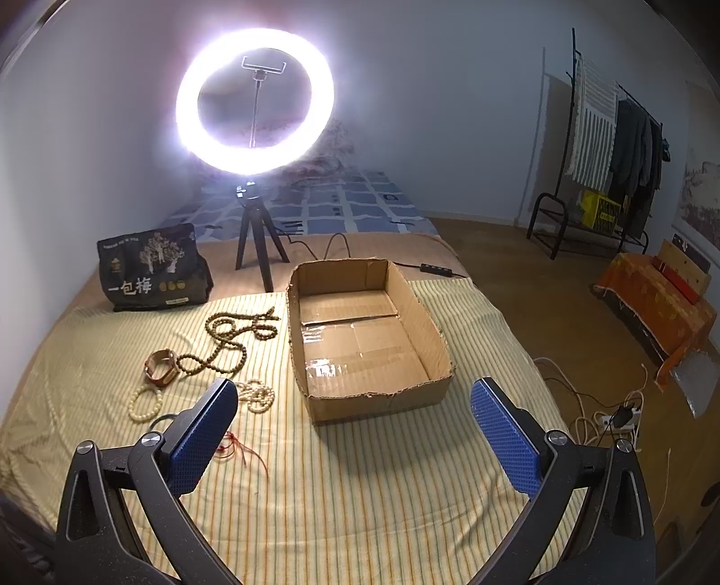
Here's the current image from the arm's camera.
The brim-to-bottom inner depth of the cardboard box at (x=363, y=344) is 5.7 centimetres.
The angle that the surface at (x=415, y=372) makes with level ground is 2°.
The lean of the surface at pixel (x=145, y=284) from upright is 27°.
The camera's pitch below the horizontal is 34°.
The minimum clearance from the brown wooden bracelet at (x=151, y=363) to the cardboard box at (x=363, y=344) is 16.7 centimetres.
